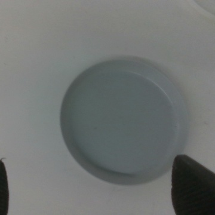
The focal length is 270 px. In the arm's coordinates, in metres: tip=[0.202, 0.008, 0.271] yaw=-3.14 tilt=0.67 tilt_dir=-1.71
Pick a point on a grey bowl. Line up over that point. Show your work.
Grey bowl: at (124, 120)
Going straight down, the gripper lands at: (67, 182)
Gap right in the picture ~ 0.085 m
Gap up in the picture ~ 0.085 m
Picture right, in the arm's axes = (cos(yaw), sin(yaw)) = (cos(-3.14), sin(-3.14)) = (-1.000, -0.002)
Picture up, in the arm's axes = (-sin(yaw), cos(yaw)) = (0.002, -1.000)
Move = gap right * picture right + gap up * picture up = 0.085 * (-1.000, -0.002) + 0.085 * (0.002, -1.000) = (-0.085, -0.085) m
Target = tip + move = (0.202, 0.008) + (-0.085, -0.085) = (0.117, -0.077) m
Length of the move = sqrt((-0.085)**2 + (-0.085)**2) = 0.120 m
Lined up before moving (within 0.02 m)? 0.120 >= 0.02, so no
